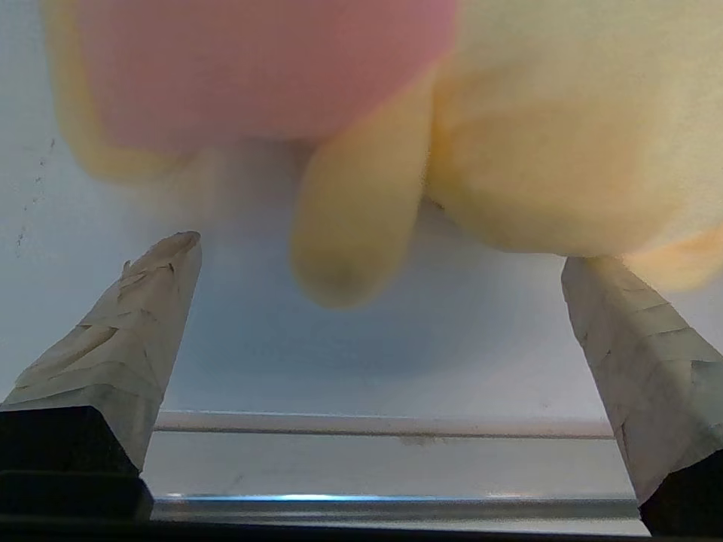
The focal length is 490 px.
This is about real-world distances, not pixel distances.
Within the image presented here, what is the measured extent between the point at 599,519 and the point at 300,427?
0.11 meters

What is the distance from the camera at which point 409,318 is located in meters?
0.17

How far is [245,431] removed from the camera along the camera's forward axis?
16.1 centimetres

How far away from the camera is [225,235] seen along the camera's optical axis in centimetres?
16.1

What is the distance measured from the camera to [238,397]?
163 mm

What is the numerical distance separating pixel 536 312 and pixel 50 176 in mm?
167

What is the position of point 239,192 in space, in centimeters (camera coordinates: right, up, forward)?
(-4.1, 2.6, 16.1)

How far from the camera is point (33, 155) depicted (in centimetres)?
14.3

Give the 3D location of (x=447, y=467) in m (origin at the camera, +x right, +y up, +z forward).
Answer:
(0.029, -0.068, 0.169)

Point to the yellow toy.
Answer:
(568,136)

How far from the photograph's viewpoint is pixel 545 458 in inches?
6.90

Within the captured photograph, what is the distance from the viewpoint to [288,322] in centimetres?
16.6

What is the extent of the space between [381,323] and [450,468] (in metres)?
0.06

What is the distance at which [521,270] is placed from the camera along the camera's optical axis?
0.582ft

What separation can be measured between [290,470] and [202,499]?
29 millimetres
